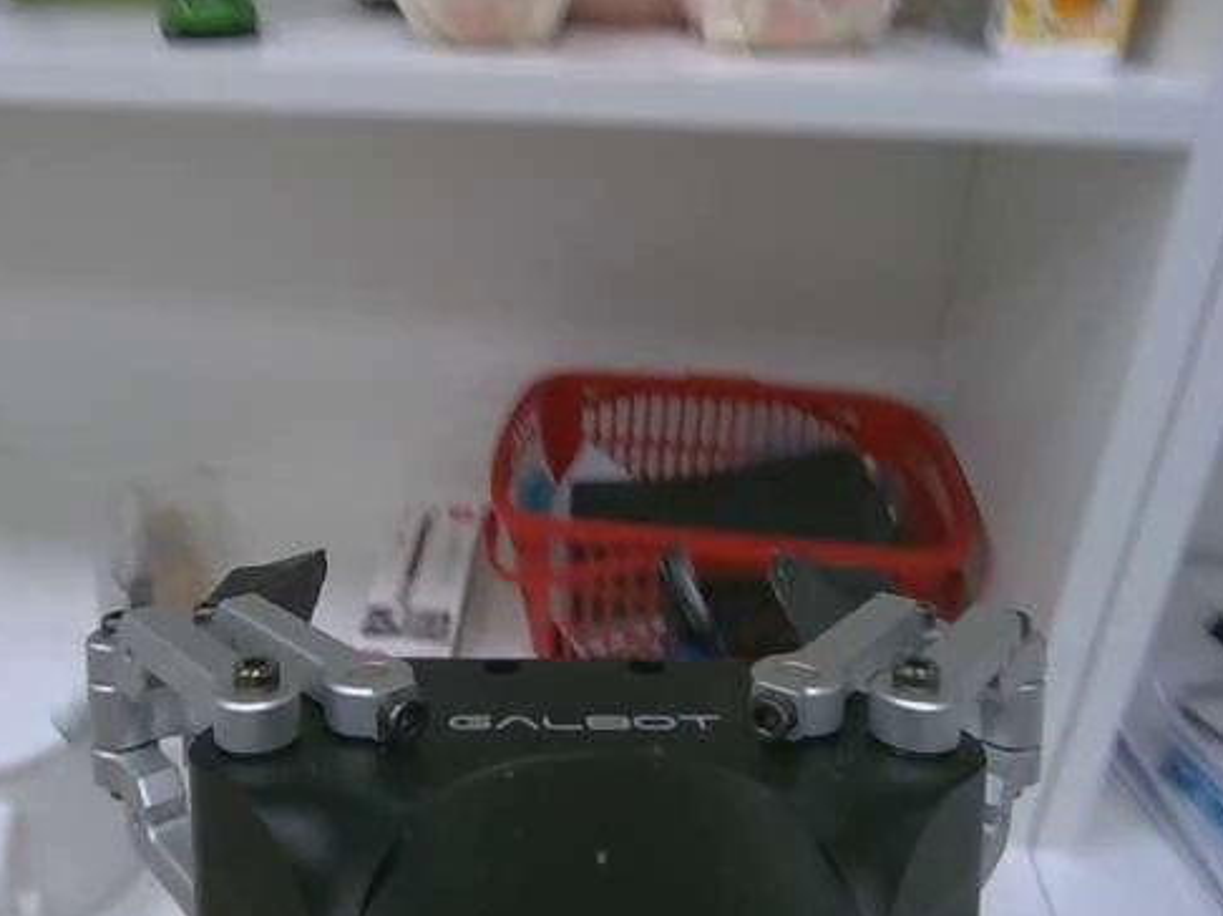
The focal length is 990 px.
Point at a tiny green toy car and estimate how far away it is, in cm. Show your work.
Location: (202, 6)
Opposite edges: (164, 8), (255, 8)
Apparent size = 255 - 164 = 91 px
Physical size ≈ 3.5 cm
Distance from the camera = focal length × physical size / apparent size = 990 × 3.5 / 91 = 38.1 cm
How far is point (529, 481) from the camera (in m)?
0.585
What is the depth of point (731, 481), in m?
0.601
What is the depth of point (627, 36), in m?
0.409
